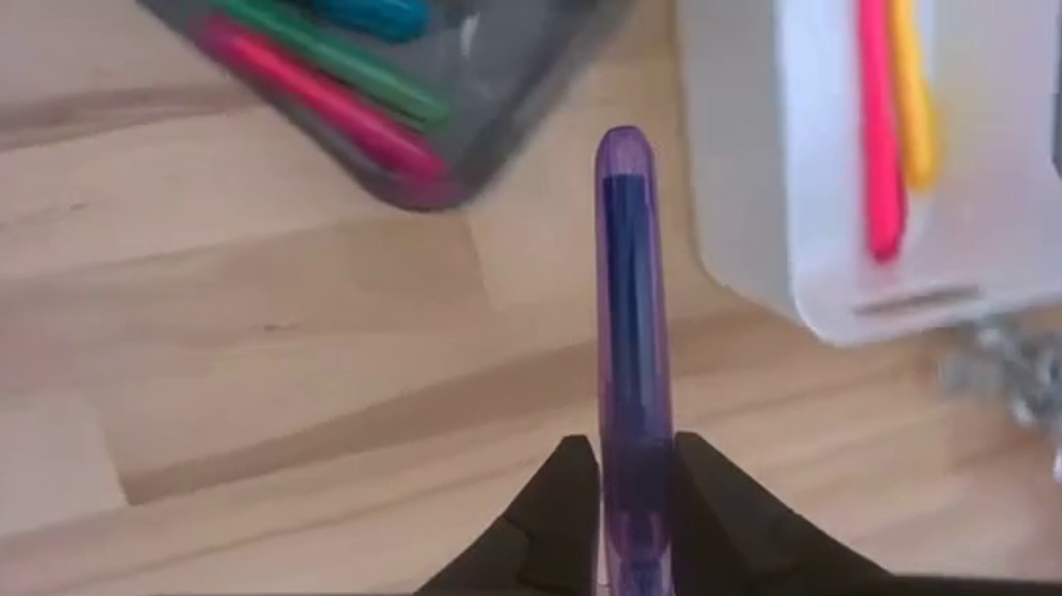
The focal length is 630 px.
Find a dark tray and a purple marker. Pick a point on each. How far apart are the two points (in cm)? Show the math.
Dark tray: at (501, 51), depth ≈ 24.3 cm
Purple marker: at (636, 415), depth ≈ 10.3 cm
Offset in the image plane ≈ 13.2 cm
Depth offset = 24.3 - 10.3 = 14.0 cm
Straight-line distance = √(offset in the image plane² + depth offset²) = √(13.2² + 14.0²) = 19.2 cm
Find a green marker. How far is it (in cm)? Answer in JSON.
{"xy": [316, 49], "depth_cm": 22.1}
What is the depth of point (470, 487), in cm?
28.6
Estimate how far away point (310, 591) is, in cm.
28.0
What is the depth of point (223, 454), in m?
0.25
